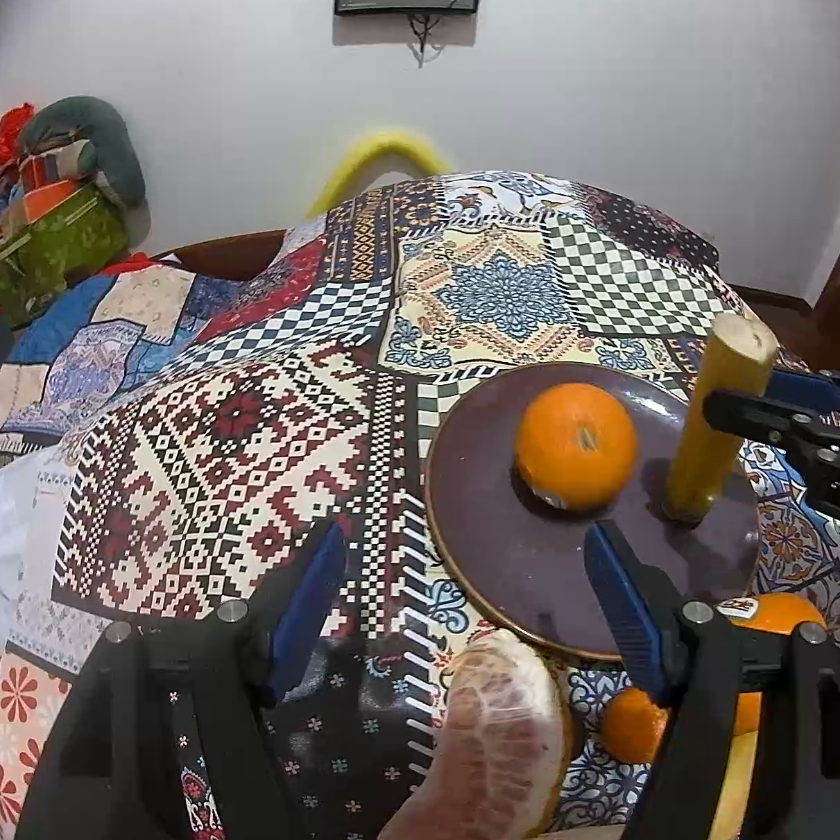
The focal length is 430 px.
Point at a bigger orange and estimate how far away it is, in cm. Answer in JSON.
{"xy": [576, 437], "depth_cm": 19.9}
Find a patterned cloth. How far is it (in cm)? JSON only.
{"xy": [310, 399], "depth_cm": 24.7}
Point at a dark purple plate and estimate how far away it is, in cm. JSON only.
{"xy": [514, 553], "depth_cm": 19.3}
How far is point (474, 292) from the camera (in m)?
0.400
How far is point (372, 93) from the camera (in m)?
0.973
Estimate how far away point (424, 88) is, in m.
0.983
